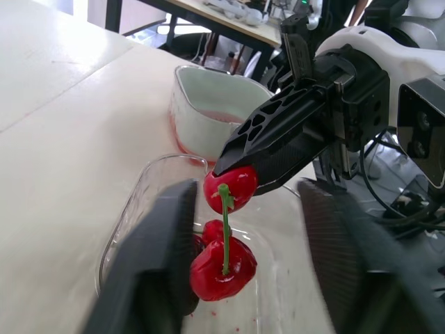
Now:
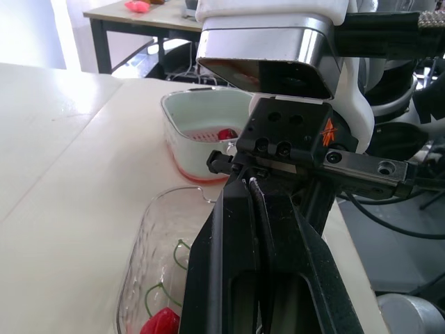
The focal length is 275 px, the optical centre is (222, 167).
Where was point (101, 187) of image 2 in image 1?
[93, 140]
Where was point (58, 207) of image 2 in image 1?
[44, 148]
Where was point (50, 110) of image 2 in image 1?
[51, 52]
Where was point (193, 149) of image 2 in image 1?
[200, 123]
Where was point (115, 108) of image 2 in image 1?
[120, 68]
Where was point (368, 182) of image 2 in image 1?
moved
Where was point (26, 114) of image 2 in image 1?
[24, 48]
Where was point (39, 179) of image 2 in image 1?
[27, 116]
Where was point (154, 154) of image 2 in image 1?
[154, 122]
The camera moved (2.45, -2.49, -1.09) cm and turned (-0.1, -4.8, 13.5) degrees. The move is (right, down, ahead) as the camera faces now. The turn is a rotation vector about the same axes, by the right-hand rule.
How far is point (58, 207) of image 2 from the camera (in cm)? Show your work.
In image 1: (44, 148)
Lens distortion: small
Corrected for the turn = (44, 148) rotated by (0.1, 4.8, -13.5) degrees = (75, 186)
Shift in y = 186 - 207 = -21 px
Pixels from centre = 186 - 167 = 19 px
Depth = (focal length * move down - pixels from centre * move ahead) / shift = (275 * (-2.49) - 19 * (-1.09)) / (-21) = (-684.75 - (-20.71)) / (-21) = -664.04 / (-21) = 31.6 cm
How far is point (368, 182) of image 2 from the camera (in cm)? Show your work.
In image 1: it moved, so can't triangulate
Estimated depth: about 10.5 cm
